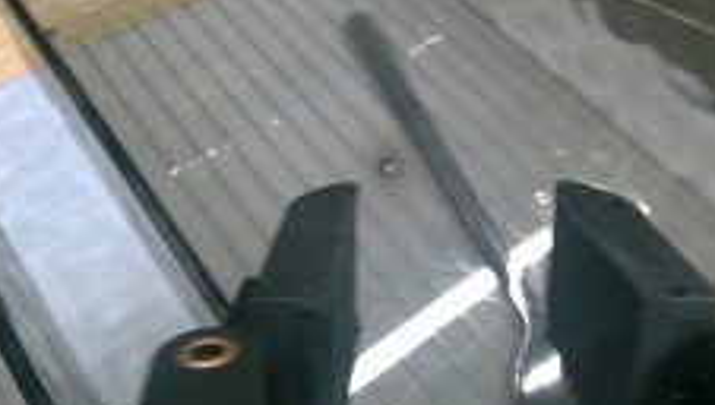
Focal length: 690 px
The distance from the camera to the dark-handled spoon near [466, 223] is 21.2cm.
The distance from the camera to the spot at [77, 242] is 21.1cm.
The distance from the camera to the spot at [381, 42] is 25.6cm.
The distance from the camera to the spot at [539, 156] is 22.6cm.
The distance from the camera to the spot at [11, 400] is 18.3cm.
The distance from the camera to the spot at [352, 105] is 24.0cm.
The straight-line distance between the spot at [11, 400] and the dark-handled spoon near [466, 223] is 13.5cm.
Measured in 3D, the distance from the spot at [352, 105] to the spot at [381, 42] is 3.3cm.
